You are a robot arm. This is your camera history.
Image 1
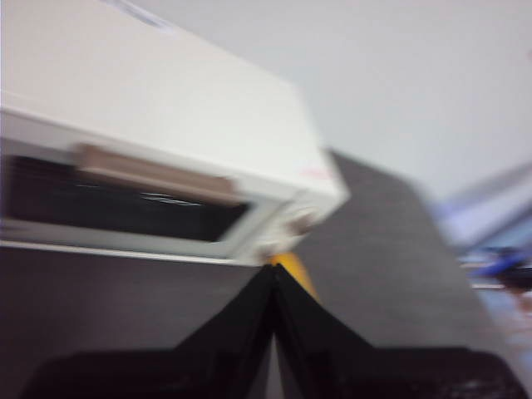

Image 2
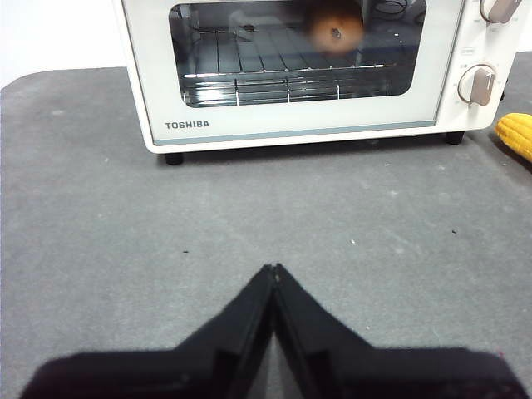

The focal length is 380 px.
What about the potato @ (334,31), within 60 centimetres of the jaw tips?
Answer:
yes
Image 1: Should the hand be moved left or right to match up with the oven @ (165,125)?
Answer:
Left, judging by the image.
